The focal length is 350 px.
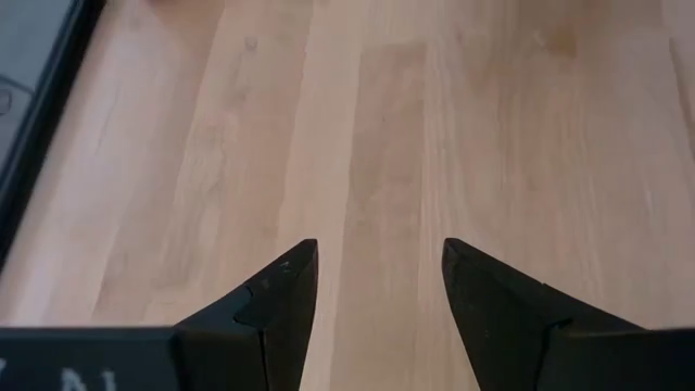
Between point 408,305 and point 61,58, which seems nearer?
point 408,305

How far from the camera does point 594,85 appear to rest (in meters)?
0.203

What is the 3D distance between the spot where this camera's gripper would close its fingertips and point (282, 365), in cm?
4.8

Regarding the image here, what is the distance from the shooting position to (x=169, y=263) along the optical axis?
0.809 ft

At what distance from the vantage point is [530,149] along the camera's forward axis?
0.662ft

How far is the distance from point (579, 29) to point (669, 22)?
45 millimetres

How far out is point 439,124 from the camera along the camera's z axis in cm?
22.3

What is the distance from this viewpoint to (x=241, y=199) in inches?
9.73

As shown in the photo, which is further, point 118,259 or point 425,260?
point 118,259

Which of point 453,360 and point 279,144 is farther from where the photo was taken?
point 279,144

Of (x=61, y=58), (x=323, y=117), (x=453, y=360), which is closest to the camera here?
(x=453, y=360)

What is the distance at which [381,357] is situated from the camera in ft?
0.621

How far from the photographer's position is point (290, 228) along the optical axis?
22.9 cm

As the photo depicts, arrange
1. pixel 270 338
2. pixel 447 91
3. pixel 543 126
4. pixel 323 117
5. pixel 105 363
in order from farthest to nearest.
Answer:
pixel 323 117 > pixel 447 91 > pixel 543 126 > pixel 270 338 > pixel 105 363

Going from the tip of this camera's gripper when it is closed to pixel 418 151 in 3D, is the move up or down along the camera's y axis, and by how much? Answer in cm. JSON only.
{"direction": "up", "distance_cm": 4.9}

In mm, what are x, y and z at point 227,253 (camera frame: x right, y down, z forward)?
(-83, 37, 236)

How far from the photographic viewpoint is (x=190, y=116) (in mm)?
287

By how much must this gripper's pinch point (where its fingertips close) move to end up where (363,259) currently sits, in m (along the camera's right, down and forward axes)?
(-0.003, 0.017, 0.100)

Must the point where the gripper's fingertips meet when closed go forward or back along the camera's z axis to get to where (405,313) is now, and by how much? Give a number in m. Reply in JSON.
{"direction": "forward", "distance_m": 0.084}

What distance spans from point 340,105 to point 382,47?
0.178 ft

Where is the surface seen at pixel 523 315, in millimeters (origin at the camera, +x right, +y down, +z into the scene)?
(32, 22, 65)

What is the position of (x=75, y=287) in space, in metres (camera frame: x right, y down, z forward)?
(-0.209, 0.067, 0.264)

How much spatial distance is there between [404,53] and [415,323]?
0.179m

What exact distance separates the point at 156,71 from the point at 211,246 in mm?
186

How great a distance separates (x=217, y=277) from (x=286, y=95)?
0.141m

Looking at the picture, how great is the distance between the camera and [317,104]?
0.836ft

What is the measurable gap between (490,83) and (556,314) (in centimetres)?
19.3
